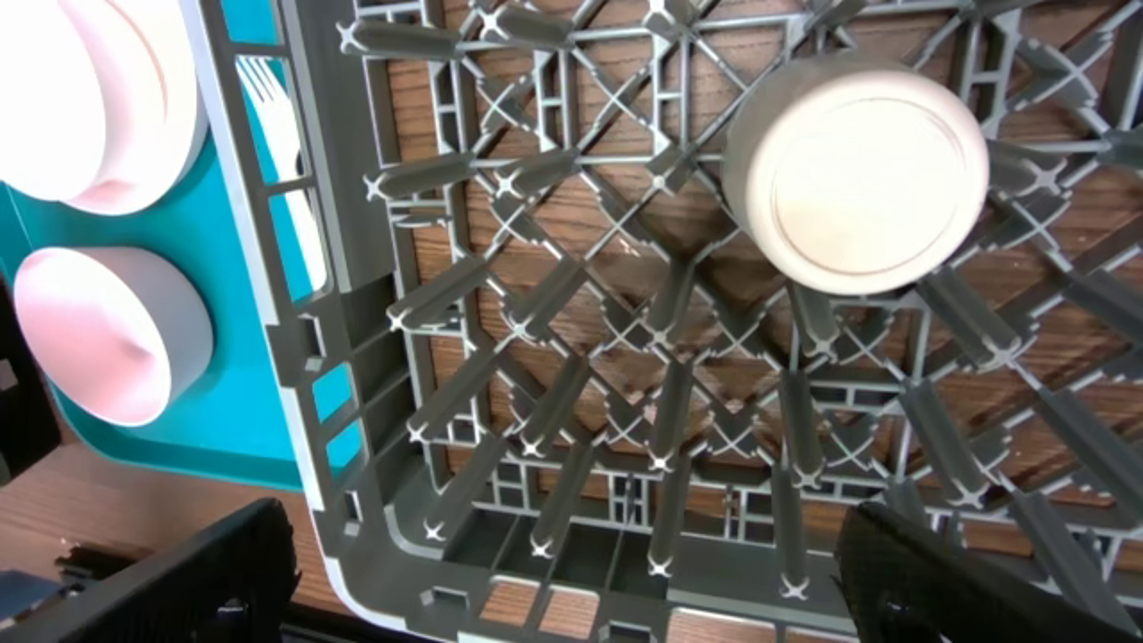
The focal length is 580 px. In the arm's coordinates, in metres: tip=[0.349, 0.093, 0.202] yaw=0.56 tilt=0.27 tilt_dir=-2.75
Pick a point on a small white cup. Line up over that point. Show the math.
Small white cup: at (861, 170)
Going straight down, the gripper lands at: (678, 241)
Offset right in the picture ≈ 0.051 m
Offset up in the picture ≈ 0.049 m
Picture right, in the arm's axes = (cos(yaw), sin(yaw)) = (cos(0.56), sin(0.56)) = (0.847, 0.531)
Picture up, in the arm's axes = (-sin(yaw), cos(yaw)) = (-0.531, 0.847)
Move = offset right × picture right + offset up × picture up = 0.051 × (0.847, 0.531) + 0.049 × (-0.531, 0.847) = (0.017, 0.069) m
New position = tip + move = (0.349, 0.093) + (0.017, 0.069) = (0.366, 0.162) m
Distance to move = √(0.017² + 0.069²) = 0.071 m
Lined up before moving (within 0.02 m)? 0.071 ≥ 0.02, so no
